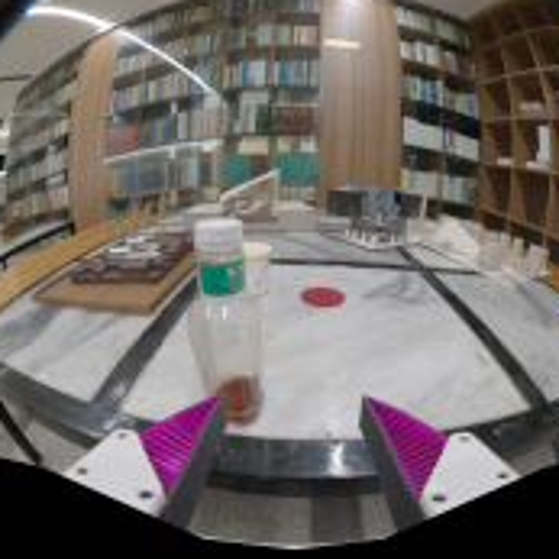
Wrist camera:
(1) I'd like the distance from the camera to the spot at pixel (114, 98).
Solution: approx. 220.0 centimetres
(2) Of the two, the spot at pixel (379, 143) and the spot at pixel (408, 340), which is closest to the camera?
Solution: the spot at pixel (408, 340)
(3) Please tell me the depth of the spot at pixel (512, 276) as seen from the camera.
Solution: approx. 71.1 centimetres
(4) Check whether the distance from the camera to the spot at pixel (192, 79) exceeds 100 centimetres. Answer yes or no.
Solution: yes
